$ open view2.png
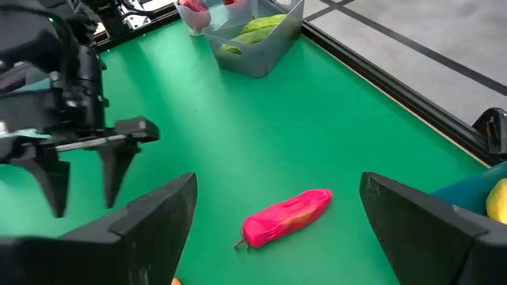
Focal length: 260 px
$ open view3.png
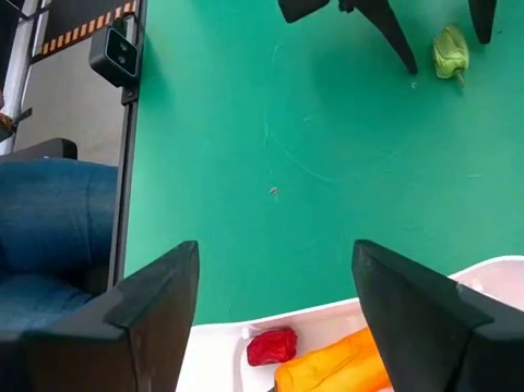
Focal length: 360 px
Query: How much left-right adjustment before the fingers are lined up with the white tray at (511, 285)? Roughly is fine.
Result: Relative to the jaws, the side-to-side position of the white tray at (511, 285) is 0.11 m to the right.
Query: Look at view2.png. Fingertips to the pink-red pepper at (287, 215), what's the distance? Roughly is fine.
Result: The distance separating the pink-red pepper at (287, 215) from the fingertips is 0.22 m.
